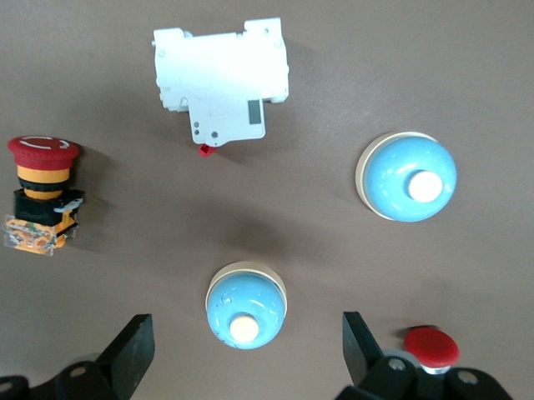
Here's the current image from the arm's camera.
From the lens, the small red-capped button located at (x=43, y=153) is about 20.1 cm away.
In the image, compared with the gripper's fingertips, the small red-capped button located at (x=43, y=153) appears higher.
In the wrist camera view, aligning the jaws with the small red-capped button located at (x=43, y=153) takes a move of 13.0 cm left and 8.5 cm up.
